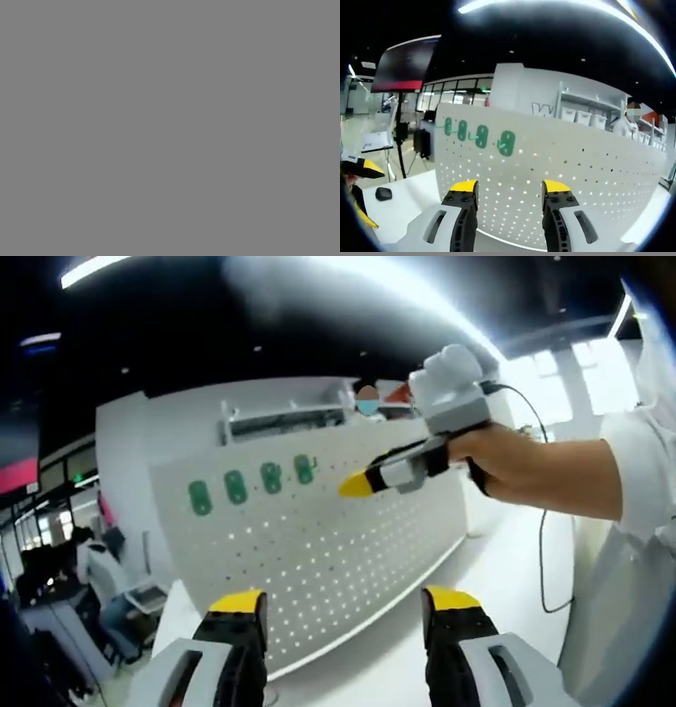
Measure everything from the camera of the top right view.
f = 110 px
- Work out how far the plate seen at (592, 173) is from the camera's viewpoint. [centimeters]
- roughly 14.2 centimeters
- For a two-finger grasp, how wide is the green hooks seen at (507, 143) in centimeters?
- roughly 3.0 centimeters
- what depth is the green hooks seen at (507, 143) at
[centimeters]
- roughly 19.0 centimeters
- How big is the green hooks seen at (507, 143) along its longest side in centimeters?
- roughly 4.5 centimeters
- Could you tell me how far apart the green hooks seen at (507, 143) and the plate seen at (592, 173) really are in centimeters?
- roughly 16.3 centimeters
